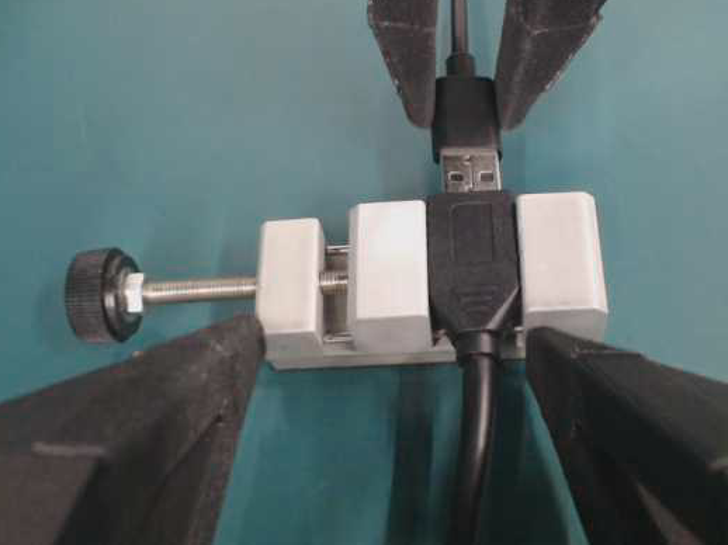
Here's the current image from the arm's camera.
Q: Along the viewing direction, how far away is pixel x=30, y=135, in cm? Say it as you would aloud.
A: twenty-two centimetres
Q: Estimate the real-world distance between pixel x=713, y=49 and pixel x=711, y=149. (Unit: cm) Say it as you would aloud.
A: three centimetres
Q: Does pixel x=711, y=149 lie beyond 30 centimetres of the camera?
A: no
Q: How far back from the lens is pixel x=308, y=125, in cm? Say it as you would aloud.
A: twenty-one centimetres
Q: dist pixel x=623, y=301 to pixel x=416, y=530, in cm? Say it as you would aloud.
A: six centimetres
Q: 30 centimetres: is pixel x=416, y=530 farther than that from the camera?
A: no
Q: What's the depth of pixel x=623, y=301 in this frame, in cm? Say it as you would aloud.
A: seventeen centimetres
